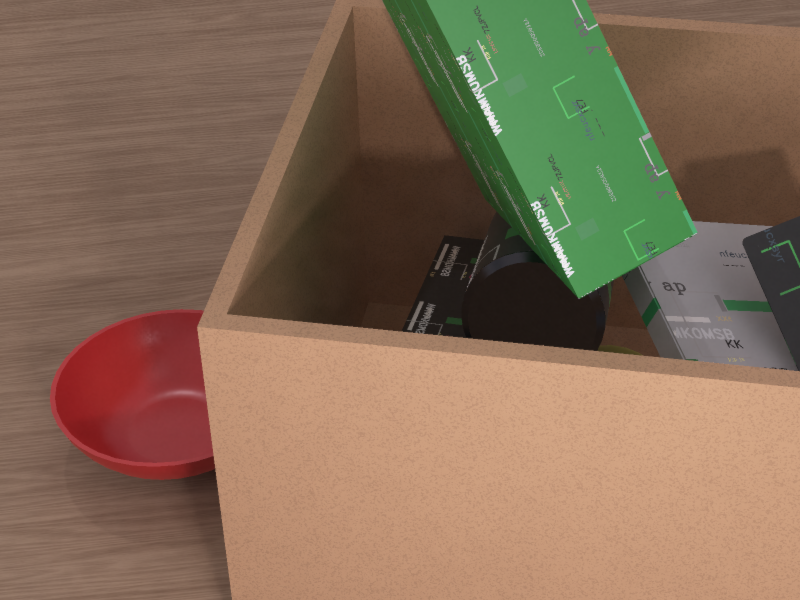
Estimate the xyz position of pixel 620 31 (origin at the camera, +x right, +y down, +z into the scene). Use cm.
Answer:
(12.3, -14.9, 104.6)

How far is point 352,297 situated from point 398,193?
6.9 centimetres

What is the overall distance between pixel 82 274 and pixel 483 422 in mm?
465

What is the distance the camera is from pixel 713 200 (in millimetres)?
1105

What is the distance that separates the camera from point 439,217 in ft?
3.777

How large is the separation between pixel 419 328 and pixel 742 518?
0.808 ft

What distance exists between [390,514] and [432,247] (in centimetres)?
29.7

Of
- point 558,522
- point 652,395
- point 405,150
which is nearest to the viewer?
point 652,395

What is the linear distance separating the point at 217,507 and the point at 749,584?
325mm

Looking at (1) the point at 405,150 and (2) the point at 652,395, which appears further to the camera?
(1) the point at 405,150

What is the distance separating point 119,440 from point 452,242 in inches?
9.08

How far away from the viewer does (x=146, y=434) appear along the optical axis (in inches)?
43.83

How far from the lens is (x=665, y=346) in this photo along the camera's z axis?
95.1 cm

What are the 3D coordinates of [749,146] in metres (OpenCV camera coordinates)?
(0.200, -0.088, 1.077)

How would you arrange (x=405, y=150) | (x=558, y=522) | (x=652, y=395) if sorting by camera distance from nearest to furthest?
(x=652, y=395)
(x=558, y=522)
(x=405, y=150)

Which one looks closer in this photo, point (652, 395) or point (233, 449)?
point (652, 395)

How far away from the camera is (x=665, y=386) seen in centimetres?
82.0

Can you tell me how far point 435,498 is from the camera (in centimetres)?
89.1

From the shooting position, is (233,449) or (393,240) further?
(393,240)

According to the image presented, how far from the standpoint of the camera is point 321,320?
106.6cm

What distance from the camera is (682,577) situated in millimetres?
893

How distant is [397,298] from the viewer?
47.18 inches

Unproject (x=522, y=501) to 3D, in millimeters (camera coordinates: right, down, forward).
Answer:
(57, 94, 881)
